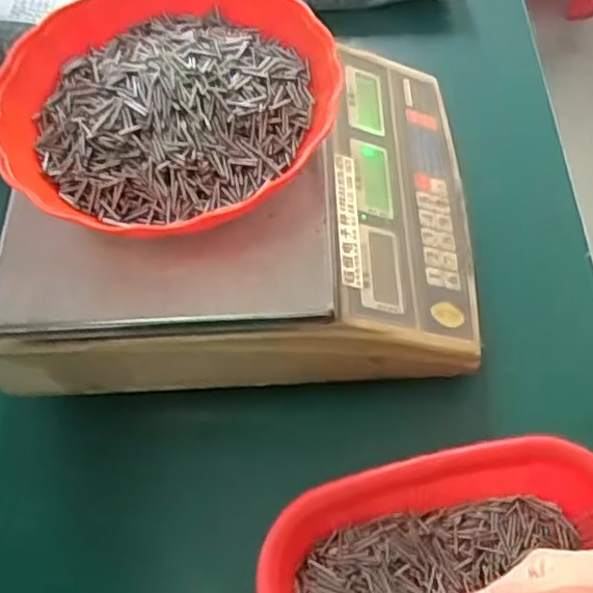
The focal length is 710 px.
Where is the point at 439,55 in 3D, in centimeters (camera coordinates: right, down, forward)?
(13.8, -23.2, 67.9)

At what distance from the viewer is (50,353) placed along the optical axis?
1.427 ft

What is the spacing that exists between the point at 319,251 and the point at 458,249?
0.401 feet

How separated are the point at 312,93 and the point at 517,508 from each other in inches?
11.31

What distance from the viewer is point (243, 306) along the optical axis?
411 mm

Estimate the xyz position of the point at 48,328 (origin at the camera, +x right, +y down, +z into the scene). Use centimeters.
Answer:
(-14.3, 1.9, 41.7)

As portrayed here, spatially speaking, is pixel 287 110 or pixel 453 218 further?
pixel 453 218

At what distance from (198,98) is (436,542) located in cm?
30.4

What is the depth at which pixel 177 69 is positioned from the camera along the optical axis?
442mm

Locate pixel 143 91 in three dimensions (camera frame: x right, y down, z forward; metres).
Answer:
(-0.093, -0.125, 0.438)

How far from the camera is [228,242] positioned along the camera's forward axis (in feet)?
1.417

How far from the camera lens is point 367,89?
1.738 ft

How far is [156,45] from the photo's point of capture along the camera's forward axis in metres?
0.462

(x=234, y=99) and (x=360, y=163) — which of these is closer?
(x=234, y=99)

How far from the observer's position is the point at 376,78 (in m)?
0.539

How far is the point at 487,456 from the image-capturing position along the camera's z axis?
15.62 inches

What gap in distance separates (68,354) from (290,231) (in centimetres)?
15.4

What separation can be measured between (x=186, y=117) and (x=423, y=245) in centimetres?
17.7

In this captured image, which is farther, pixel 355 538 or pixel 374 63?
pixel 374 63

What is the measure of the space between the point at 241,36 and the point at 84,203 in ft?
0.489

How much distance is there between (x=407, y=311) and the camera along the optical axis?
0.445 meters

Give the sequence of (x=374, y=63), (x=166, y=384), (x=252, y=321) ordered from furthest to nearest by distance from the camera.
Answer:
(x=374, y=63)
(x=166, y=384)
(x=252, y=321)

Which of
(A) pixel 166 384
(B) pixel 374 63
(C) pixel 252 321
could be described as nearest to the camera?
(C) pixel 252 321
